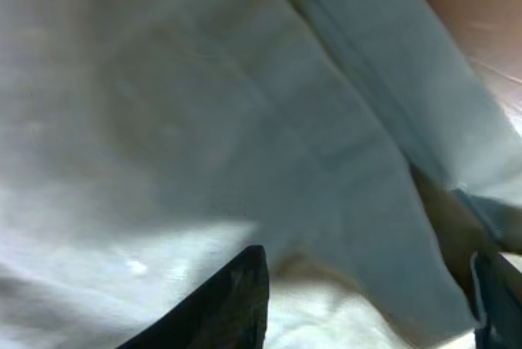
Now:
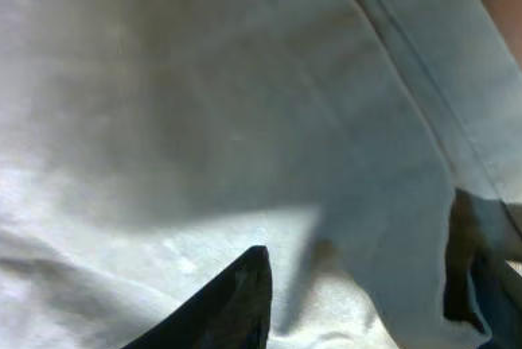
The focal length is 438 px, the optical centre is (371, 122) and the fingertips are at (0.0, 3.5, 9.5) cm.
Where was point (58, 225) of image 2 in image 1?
[3, 240]
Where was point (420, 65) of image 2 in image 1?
[347, 40]
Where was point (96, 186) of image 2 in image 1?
[35, 196]
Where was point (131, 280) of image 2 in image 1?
[86, 289]
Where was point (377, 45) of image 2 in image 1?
[298, 22]
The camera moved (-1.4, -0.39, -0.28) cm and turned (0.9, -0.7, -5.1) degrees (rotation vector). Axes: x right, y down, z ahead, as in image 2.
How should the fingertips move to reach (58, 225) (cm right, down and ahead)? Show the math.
Same point in image 1: (3, 240)
Lens distortion: small
Without the rotation = (3, 240) rotated by (-0.9, 0.7, 5.1) degrees = (1, 213)
Disparity in x = 1 - 58 = -57 px
Pixels from centre = 1 - 371 = -370 px
Depth = (focal length * move right - pixels from centre * move ahead) / disparity = (438 * (-1.4) - (-370) * (-0.28)) / (-57) = (-613.2 - 103.6) / (-57) = -716.8 / (-57) = 12.6 cm
Right of the camera = (x - centre x) * depth / focal length = (58 - 371) * 12.6 / 438 = -9.0 cm
Down from the camera = (y - centre y) * depth / focal length = (225 - 122) * 12.6 / 438 = 3.0 cm
From the fingertips = (right, down, depth) - fingertips = (-9.0, 3.0, 12.6) - (0.0, 3.5, 9.5) = (-9.0, -0.5, 3.1) cm
Would closing now pinch that exact spot? no
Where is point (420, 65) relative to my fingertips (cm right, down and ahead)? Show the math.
Same point in image 1: (347, 40)
Lens distortion: small
Without the rotation = (347, 40) rotated by (-0.9, 0.7, 5.1) degrees = (359, 46)
Disparity in x = 359 - 420 = -61 px
Pixels from centre = 359 - 371 = -12 px
Depth = (focal length * move right - pixels from centre * move ahead) / disparity = (438 * (-1.4) - (-12) * (-0.28)) / (-61) = (-613.2 - 3.36) / (-61) = -616.56 / (-61) = 10.1 cm
Right of the camera = (x - centre x) * depth / focal length = (420 - 371) * 10.1 / 438 = 1.1 cm
Down from the camera = (y - centre y) * depth / focal length = (65 - 122) * 10.1 / 438 = -1.3 cm
From the fingertips = (right, down, depth) - fingertips = (1.1, -1.3, 10.1) - (0.0, 3.5, 9.5) = (1.1, -4.8, 0.6) cm
Would closing now pinch that exact spot? no
